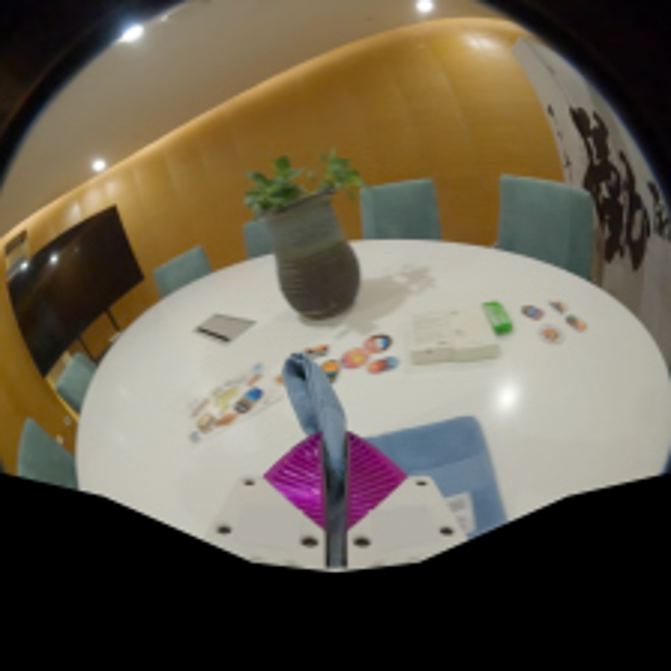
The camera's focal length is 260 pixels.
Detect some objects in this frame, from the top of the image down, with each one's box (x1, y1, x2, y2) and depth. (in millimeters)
green plant: [246, 150, 365, 216]; 473 mm
teal chair: [359, 180, 443, 240]; 1289 mm
dark ceramic vase: [261, 195, 359, 321]; 552 mm
teal chair: [243, 222, 273, 258]; 1765 mm
teal chair: [153, 246, 213, 297]; 1793 mm
green pack: [482, 303, 512, 336]; 418 mm
white box: [410, 309, 500, 365]; 409 mm
gray notebook: [195, 315, 255, 341]; 804 mm
round sticker: [539, 324, 563, 344]; 364 mm
round sticker: [362, 336, 392, 353]; 506 mm
round sticker: [341, 347, 368, 368]; 489 mm
sticker sheet: [189, 362, 285, 443]; 500 mm
blue fabric pouch: [365, 416, 506, 536]; 254 mm

